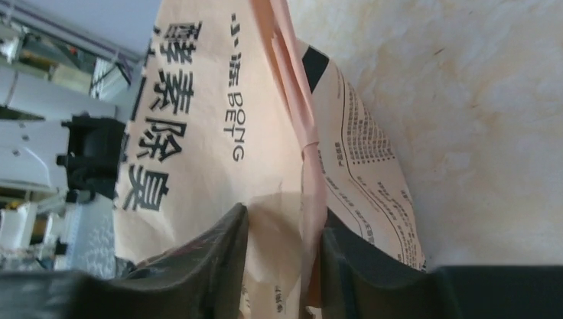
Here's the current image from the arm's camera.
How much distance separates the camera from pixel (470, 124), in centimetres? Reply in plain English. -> The depth is 22.7 cm.
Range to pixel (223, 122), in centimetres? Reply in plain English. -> The camera is 15.7 cm from pixel (223, 122).
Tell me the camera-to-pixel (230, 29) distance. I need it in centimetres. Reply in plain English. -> It's about 15.4 cm away.
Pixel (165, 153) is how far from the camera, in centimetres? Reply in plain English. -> 16.2 cm, roughly.
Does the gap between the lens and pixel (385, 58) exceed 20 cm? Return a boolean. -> true
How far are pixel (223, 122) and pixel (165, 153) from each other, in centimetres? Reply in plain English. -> Close to 3.3 cm.
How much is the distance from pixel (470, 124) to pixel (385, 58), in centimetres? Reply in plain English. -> About 9.9 cm, straight-line.
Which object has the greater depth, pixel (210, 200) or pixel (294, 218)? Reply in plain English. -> Looks like pixel (210, 200).
